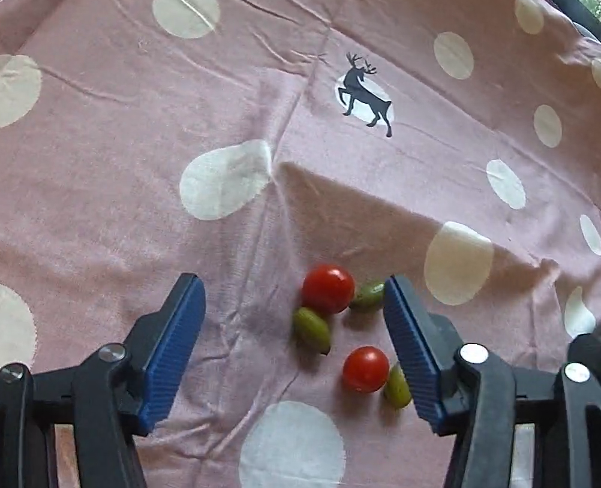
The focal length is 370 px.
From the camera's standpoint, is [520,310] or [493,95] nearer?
[520,310]

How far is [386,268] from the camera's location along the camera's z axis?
0.811 ft

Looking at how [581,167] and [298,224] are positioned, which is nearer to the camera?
[298,224]

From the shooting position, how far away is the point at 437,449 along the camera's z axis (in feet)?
0.67

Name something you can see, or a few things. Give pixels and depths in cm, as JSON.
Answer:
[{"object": "pink dotted cloth", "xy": [89, 186], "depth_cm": 19.9}]

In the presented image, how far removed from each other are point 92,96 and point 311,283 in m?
0.20

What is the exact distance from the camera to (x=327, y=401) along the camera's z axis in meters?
0.20

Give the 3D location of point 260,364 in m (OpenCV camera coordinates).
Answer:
(-0.020, 0.063, 0.182)

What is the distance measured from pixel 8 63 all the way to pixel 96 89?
0.08m

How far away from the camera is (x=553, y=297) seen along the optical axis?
0.877ft

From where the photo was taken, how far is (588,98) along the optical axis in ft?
1.43

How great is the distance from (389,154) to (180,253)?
0.620 ft

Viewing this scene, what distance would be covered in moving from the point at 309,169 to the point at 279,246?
58 millimetres

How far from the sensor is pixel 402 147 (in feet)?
1.03

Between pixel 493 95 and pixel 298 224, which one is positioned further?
pixel 493 95

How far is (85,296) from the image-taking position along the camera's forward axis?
0.17 m

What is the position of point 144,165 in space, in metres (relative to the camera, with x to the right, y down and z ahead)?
(-0.102, -0.049, 0.223)

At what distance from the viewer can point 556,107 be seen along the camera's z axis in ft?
1.45
